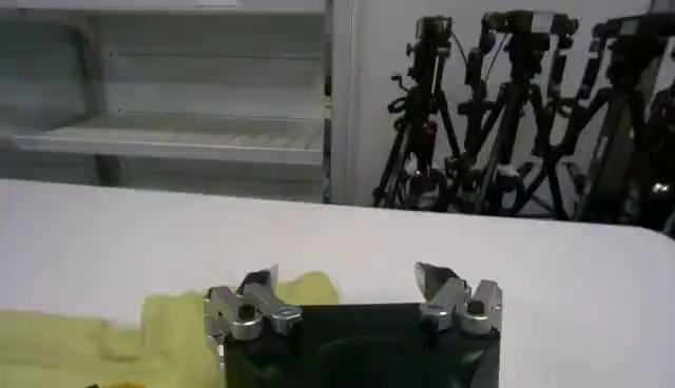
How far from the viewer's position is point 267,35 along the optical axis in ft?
3.814

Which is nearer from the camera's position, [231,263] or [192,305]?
[192,305]

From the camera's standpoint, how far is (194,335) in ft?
0.826

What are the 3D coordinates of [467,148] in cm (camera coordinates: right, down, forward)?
(36.5, -15.2, 101.0)

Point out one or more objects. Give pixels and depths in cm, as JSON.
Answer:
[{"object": "shirt", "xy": [170, 327], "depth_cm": 25.7}]

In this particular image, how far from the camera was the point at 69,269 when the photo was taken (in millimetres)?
325

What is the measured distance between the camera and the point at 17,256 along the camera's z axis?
34.1cm

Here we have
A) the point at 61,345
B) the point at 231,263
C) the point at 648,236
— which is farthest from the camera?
the point at 648,236

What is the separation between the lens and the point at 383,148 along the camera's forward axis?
4.500 ft

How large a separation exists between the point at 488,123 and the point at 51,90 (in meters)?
1.408

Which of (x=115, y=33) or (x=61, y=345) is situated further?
(x=115, y=33)

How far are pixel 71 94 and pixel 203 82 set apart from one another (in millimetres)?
469

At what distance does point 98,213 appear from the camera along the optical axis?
428mm

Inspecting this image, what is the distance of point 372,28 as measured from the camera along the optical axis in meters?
1.253

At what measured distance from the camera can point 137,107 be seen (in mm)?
1306

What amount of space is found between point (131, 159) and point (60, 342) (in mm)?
1312

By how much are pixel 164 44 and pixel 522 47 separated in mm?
1149

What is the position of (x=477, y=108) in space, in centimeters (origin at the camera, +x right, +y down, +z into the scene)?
(36.8, -25.1, 94.4)
